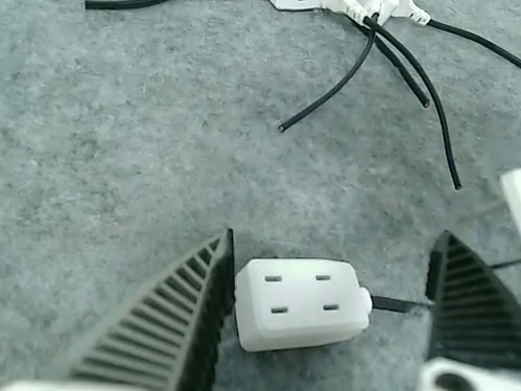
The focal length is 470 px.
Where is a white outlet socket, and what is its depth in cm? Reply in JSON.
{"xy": [301, 303], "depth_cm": 17.3}
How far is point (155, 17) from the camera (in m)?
0.267
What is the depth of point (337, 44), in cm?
31.1
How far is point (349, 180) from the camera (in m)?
0.244
